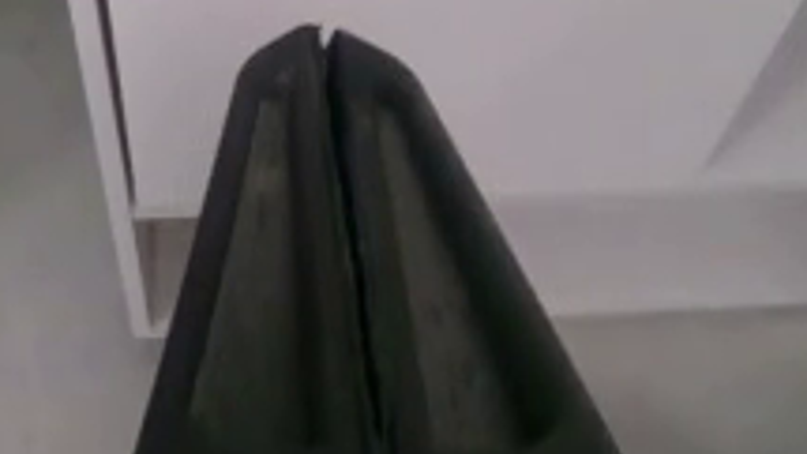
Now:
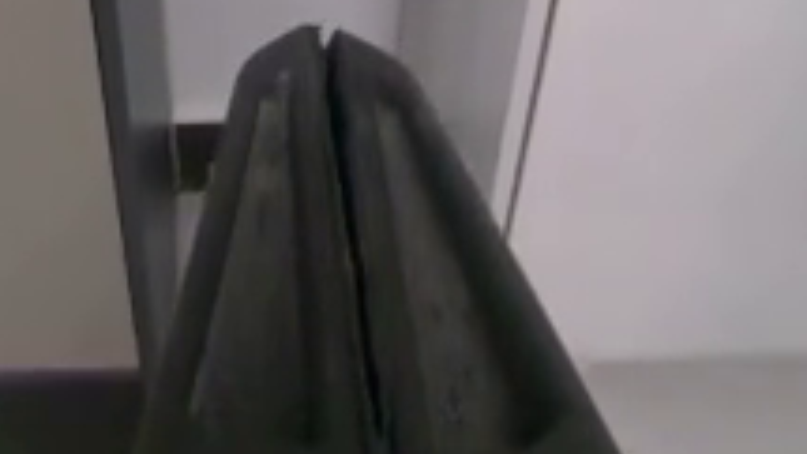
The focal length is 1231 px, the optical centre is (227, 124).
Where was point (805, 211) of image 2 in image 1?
[532, 28]
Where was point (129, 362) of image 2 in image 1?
out of view
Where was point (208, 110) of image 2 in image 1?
out of view
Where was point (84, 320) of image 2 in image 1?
out of view
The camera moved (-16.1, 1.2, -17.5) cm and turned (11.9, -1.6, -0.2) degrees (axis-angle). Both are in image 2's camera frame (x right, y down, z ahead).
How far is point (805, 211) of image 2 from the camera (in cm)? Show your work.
Same point in image 1: (532, 28)
Lens distortion: small
Without the rotation = (532, 28) rotated by (-11.9, 1.6, 0.2) degrees = (571, 286)
Shift in x = 571 - 805 = -234 px
Pixels from centre = 571 - 227 = 344 px
Depth = (focal length * move right - pixels from centre * move ahead) / shift = (1231 * (-16.1) - 344 * (-17.5)) / (-234) = (-19819.1 - (-6020)) / (-234) = -13799.1 / (-234) = 59.0 cm
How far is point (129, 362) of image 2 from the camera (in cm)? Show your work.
Same point in image 1: out of view, so can't triangulate
Depth ≈ 65.7 cm
